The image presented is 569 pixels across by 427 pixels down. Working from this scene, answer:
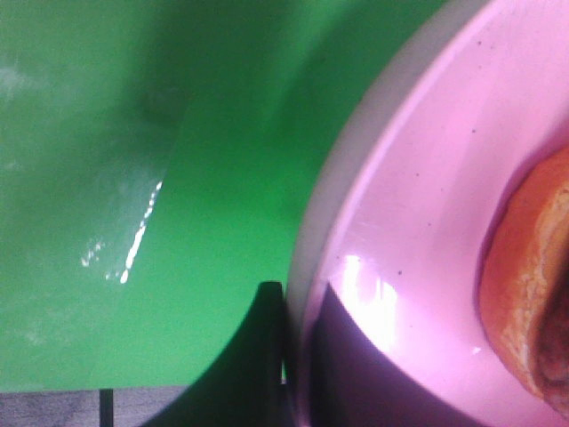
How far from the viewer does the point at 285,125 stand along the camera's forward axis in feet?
0.55

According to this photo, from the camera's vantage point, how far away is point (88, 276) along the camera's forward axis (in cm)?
15.8

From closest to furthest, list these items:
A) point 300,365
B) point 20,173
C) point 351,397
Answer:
point 351,397 → point 300,365 → point 20,173

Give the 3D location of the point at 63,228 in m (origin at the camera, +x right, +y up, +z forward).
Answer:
(-0.072, -0.010, 0.146)

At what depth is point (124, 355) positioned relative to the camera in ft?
0.60

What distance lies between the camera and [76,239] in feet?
0.49

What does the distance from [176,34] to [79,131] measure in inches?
1.63

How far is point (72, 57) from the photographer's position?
12.5 centimetres

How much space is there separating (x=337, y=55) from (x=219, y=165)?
0.06m

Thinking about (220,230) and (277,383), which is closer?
(277,383)

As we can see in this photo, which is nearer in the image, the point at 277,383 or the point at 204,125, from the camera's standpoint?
the point at 277,383

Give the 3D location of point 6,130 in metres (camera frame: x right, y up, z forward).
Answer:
(-0.078, 0.019, 0.126)

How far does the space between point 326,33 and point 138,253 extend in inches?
4.11

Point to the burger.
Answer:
[533,294]

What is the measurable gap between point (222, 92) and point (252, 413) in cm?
11.1

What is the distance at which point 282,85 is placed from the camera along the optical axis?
0.16 m

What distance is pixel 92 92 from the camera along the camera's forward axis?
131 millimetres

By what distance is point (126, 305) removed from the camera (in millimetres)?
171

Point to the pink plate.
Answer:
(418, 179)
